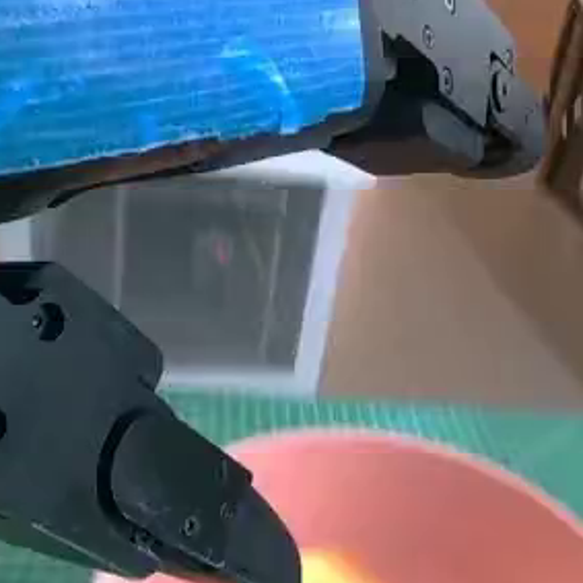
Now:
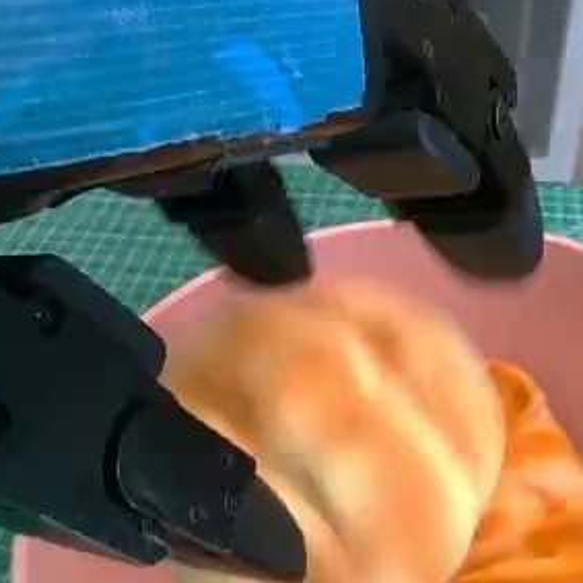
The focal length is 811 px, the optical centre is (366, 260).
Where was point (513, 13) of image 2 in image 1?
[269, 246]
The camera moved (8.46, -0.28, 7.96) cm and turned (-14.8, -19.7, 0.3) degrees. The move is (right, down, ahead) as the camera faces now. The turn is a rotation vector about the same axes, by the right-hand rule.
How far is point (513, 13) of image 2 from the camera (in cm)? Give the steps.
Same point in image 1: (269, 246)
Lens distortion: small
Without the rotation = (269, 246) rotated by (14.8, 19.7, -0.3) degrees = (554, 26)
Parallax in x = 554 − 513 = 41 px
Pixels from centre = 554 − 366 = 188 px
Depth = (focal length × move right − pixels from centre × move ahead) / parallax = (811 × 8.46 − 188 × 7.96) / 41 = (6861.06 − 1496.48) / 41 = 5364.58 / 41 = 130.8 cm
